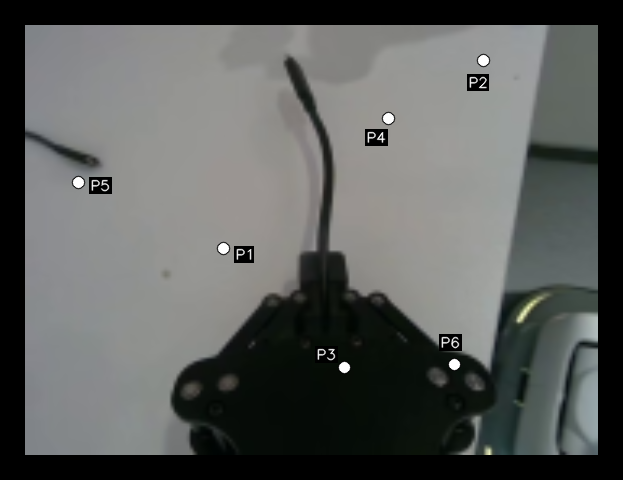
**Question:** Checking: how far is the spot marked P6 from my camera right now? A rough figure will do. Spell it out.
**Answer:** Ten centimetres

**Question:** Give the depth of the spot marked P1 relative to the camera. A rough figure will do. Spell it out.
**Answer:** Twenty-three centimetres

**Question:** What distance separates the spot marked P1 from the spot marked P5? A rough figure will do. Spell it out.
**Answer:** Fifteen centimetres

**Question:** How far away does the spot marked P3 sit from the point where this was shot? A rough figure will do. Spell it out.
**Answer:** Ten centimetres

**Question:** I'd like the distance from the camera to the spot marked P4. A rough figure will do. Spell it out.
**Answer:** Twenty-three centimetres

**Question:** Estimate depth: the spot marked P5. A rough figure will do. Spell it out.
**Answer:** Twenty-eight centimetres

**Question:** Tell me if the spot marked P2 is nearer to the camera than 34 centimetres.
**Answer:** Yes

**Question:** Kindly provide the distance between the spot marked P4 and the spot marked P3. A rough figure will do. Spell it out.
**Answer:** Eighteen centimetres

